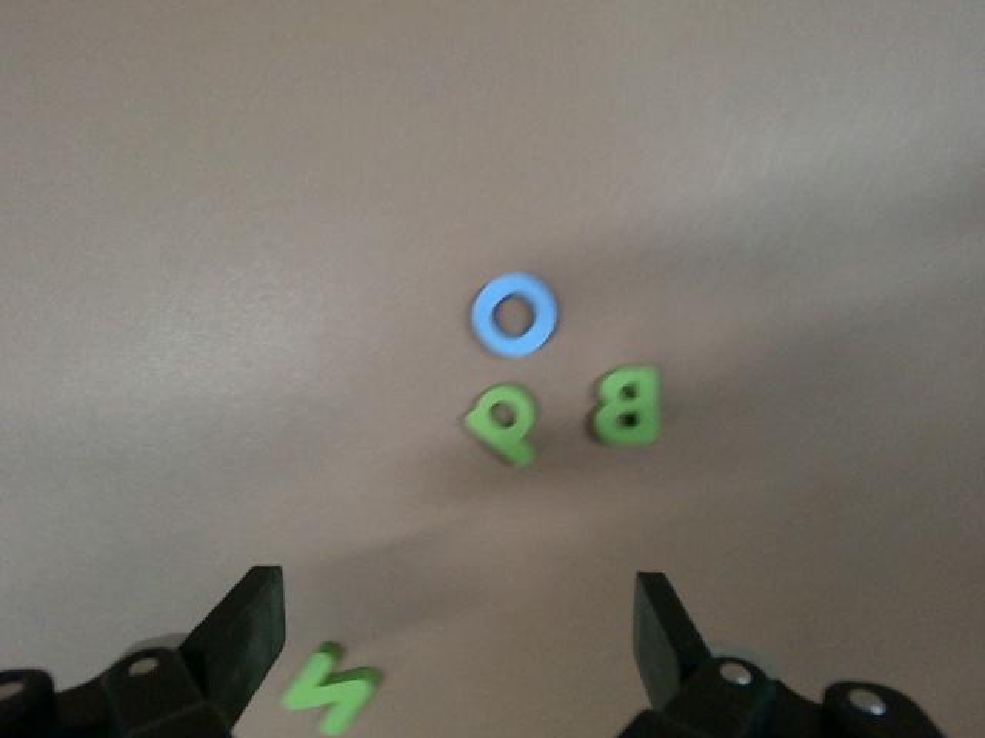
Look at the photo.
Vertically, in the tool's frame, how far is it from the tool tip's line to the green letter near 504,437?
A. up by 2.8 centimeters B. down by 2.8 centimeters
A

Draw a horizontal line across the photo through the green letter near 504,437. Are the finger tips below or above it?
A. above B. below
B

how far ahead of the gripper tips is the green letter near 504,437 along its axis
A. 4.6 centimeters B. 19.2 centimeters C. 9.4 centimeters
C

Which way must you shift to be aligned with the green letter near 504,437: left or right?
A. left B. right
B

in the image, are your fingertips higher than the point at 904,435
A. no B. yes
A

